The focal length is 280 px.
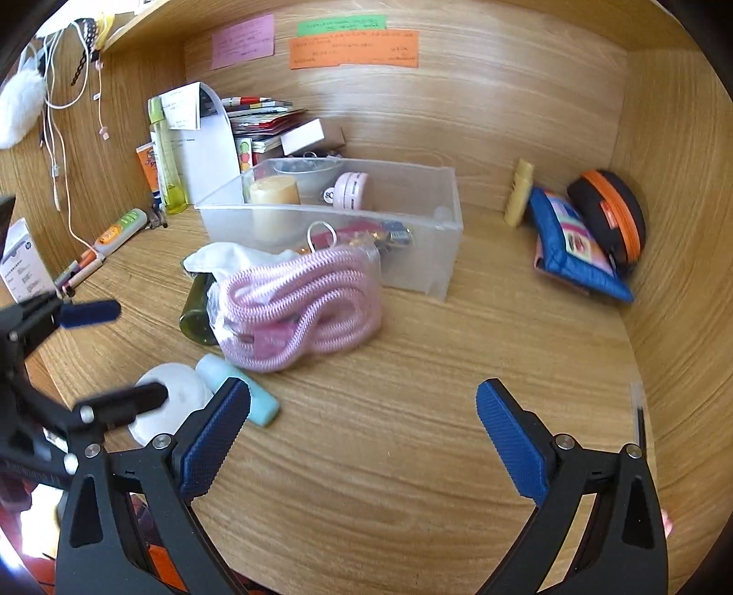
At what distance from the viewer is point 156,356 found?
0.190 meters

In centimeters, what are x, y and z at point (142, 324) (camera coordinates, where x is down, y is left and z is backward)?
(2.5, 22.1, -21.6)

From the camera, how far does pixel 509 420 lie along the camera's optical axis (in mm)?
77

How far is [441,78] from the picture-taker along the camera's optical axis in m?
0.302

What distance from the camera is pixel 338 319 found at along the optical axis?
19.1 centimetres

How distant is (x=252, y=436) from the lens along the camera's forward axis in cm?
15.3

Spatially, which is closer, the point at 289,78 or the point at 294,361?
the point at 294,361

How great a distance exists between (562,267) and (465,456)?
0.203 metres

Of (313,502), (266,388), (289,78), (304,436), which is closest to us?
(313,502)

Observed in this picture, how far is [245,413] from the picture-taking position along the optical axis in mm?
99

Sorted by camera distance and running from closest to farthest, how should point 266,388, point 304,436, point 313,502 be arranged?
point 313,502 → point 304,436 → point 266,388

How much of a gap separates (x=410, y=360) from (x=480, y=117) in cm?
35.3

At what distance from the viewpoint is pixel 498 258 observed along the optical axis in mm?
307

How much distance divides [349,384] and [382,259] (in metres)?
0.109

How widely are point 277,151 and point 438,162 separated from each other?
245 mm

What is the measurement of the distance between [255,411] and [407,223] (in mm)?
168

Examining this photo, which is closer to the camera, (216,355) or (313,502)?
(313,502)

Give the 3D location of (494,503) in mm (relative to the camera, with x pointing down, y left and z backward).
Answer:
(121, -76, -122)

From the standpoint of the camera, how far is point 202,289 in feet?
0.647

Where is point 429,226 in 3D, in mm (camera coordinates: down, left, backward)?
(-53, -47, -203)

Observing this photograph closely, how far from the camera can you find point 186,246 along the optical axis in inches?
12.43

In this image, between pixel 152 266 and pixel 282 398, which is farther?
pixel 152 266
